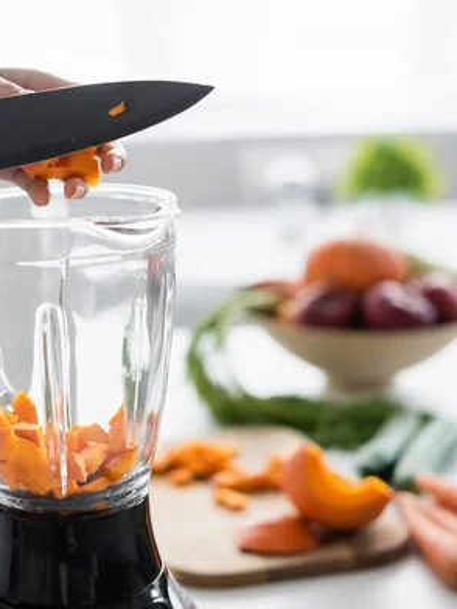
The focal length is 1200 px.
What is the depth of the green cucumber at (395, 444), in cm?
105.8
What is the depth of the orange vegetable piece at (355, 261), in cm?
127.6
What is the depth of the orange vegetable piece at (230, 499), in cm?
97.0
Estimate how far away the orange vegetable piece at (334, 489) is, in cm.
88.7
